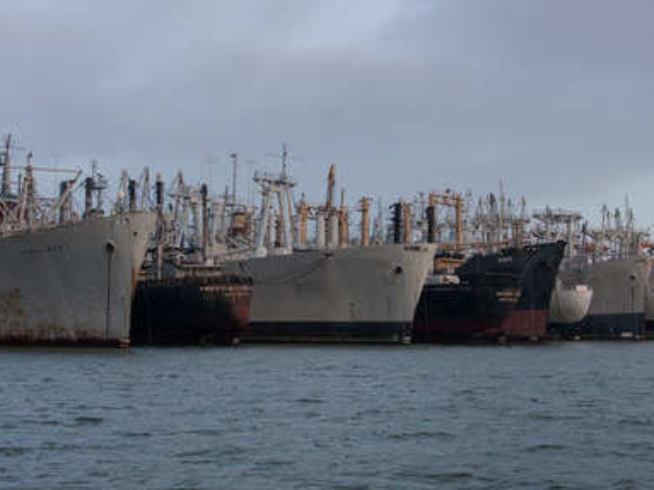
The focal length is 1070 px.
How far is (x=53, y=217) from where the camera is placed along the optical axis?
6010cm

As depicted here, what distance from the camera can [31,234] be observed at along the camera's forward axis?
43503mm

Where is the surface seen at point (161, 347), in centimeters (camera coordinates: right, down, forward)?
(-832, 515, 5371)

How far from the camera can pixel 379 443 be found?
1921 centimetres

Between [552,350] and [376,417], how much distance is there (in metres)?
40.8

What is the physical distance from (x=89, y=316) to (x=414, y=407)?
71.6 ft

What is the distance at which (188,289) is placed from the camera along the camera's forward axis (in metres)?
54.3

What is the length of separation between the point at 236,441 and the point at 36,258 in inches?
1048

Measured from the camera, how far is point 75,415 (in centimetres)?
2259

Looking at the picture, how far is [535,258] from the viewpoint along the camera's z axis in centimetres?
6936

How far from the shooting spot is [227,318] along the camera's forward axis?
54.7m

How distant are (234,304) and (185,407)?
30.0 meters

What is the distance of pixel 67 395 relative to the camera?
26977 mm

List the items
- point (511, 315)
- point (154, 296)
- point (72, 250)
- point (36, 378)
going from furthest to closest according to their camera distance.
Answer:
1. point (511, 315)
2. point (154, 296)
3. point (72, 250)
4. point (36, 378)

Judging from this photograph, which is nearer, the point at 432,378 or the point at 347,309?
the point at 432,378

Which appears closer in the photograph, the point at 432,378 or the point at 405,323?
the point at 432,378

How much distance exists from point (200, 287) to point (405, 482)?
131ft

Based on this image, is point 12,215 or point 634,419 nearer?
point 634,419

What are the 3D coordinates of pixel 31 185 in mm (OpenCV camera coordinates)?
(-15605, -3150, 56110)

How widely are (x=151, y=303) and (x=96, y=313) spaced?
36.4 ft

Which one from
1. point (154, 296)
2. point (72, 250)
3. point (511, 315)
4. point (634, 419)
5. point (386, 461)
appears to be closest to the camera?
point (386, 461)

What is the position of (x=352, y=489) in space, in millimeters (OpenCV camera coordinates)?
(343, 3296, 14551)

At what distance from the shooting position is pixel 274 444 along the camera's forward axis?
18773mm
